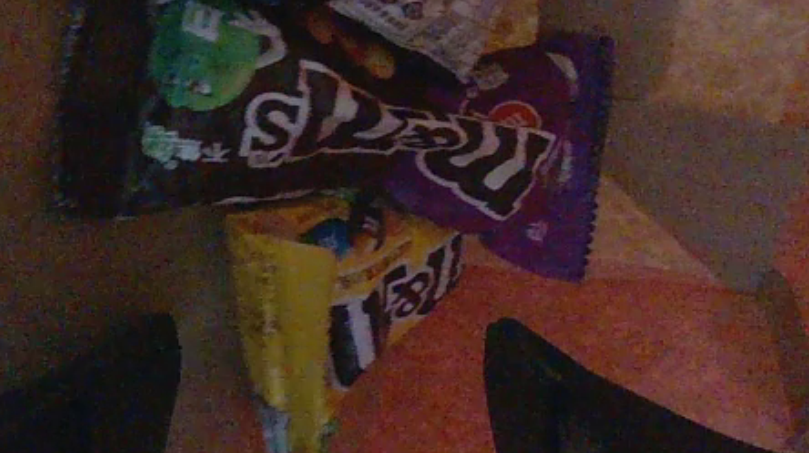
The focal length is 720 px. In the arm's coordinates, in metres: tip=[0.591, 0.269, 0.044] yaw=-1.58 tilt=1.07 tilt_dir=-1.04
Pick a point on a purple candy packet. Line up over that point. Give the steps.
Purple candy packet: at (547, 88)
Going straight down, the gripper lands at: (235, 284)
Gap right in the image ≈ 0.042 m
Gap up in the image ≈ 0.043 m
Image right, in the arm's axes = (cos(yaw), sin(yaw)) = (cos(-1.58), sin(-1.58)) = (-0.009, -1.000)
Image up, in the arm's axes = (-sin(yaw), cos(yaw)) = (1.000, -0.009)
Move = gap right × image right + gap up × image up = 0.042 × (-0.009, -1.000) + 0.043 × (1.000, -0.009) = (0.043, -0.042) m
Goal = tip + move = (0.591, 0.269) + (0.043, -0.042) = (0.634, 0.227) m
Distance to move = √(0.043² + (-0.042)²) = 0.060 m
Lined up before the move (within 0.02 m)? 0.060 ≥ 0.02, so no
